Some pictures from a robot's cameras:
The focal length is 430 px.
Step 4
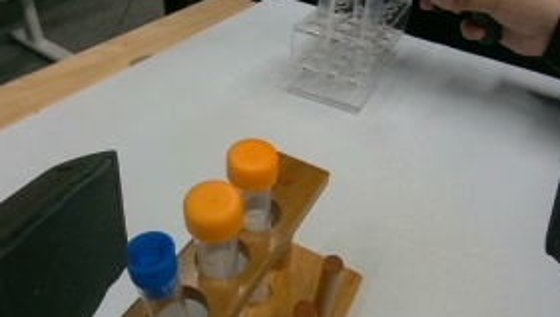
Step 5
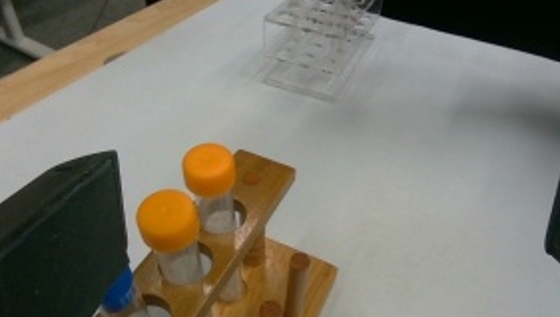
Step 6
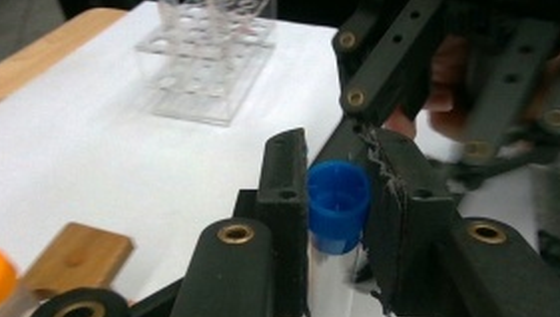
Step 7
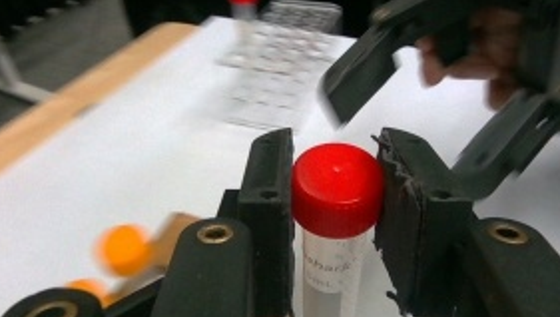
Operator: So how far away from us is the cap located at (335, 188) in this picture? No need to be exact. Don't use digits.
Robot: Eight centimetres
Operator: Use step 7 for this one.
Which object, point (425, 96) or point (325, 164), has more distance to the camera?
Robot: Point (425, 96)
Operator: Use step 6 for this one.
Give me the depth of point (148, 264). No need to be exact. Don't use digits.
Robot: Thirty centimetres
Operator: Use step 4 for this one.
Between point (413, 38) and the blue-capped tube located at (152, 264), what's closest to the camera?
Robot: The blue-capped tube located at (152, 264)
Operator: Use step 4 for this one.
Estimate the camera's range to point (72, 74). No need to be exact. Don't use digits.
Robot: Forty-nine centimetres
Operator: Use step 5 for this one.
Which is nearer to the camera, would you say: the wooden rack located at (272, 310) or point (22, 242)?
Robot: Point (22, 242)
